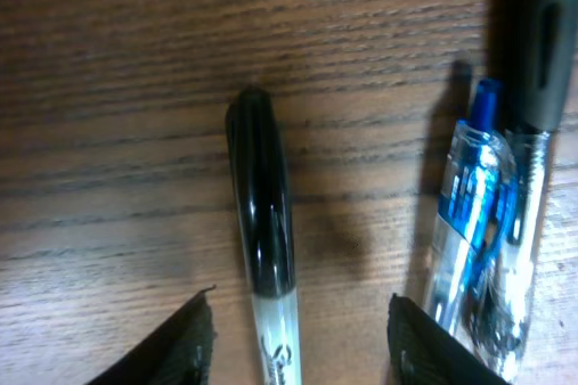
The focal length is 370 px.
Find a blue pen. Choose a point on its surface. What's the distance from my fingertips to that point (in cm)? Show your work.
Where the fingertips would meet: pixel (301, 314), depth ≈ 9.5 cm
Blue pen: pixel (477, 203), depth ≈ 8.9 cm
Forward = object depth − fingertip depth = 8.9 − 9.5 = -0.6 cm
Right of the fingertips ≈ 4.2 cm
Down from the fingertips ≈ -2.9 cm
Total distance = √(forward² + right² + down²) = √((-0.6)² + 4.2² + (-2.9)²) = 5.1 cm
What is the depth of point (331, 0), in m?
0.080
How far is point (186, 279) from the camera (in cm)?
10.7
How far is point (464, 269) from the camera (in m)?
0.096
